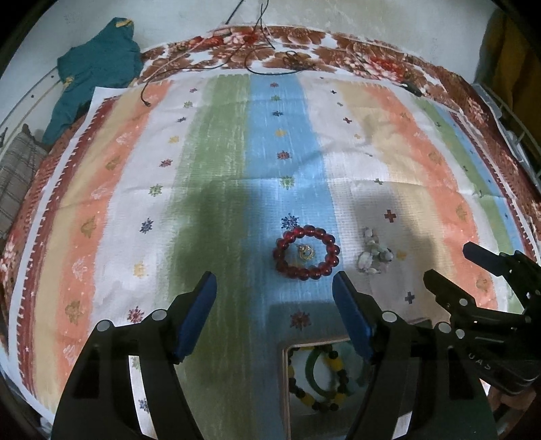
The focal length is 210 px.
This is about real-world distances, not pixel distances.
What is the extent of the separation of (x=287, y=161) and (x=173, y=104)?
31.1 centimetres

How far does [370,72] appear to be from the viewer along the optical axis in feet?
1.674

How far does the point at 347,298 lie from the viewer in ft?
0.312

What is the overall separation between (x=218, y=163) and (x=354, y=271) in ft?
0.782

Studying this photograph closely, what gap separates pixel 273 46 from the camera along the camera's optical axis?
53.5 cm

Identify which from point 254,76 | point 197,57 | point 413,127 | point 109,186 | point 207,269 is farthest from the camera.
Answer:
point 197,57

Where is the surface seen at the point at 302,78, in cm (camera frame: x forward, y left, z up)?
(44.3, -7.3, 37.7)

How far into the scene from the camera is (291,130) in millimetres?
334

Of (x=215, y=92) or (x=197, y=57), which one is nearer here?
(x=215, y=92)

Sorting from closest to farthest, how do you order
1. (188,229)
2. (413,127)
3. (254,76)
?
(188,229) → (413,127) → (254,76)

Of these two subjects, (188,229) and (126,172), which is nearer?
(188,229)

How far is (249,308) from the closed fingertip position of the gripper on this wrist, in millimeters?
92

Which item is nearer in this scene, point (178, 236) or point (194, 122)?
point (178, 236)

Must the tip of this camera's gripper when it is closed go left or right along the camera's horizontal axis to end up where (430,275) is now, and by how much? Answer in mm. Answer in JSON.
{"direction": "right", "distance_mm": 123}

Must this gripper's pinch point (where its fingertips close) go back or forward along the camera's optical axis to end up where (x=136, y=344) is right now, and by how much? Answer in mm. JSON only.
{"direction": "back", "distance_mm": 70}

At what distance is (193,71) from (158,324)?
25.67 inches

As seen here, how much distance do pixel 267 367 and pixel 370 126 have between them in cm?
43.7

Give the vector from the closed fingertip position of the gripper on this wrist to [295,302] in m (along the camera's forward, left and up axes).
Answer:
(0.080, -0.023, -0.049)

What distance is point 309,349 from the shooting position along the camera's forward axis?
7.23 inches

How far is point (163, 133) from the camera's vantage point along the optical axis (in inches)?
12.82

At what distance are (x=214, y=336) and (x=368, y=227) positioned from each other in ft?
0.734

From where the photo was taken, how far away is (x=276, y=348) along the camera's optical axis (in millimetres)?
185

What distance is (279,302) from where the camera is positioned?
0.209 m

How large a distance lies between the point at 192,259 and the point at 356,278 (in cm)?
18.9

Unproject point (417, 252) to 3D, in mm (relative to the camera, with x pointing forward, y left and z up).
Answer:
(235, -196, -40)

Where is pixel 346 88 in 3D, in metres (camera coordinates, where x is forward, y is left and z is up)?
(0.435, -0.188, 0.348)

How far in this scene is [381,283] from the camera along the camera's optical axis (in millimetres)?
219
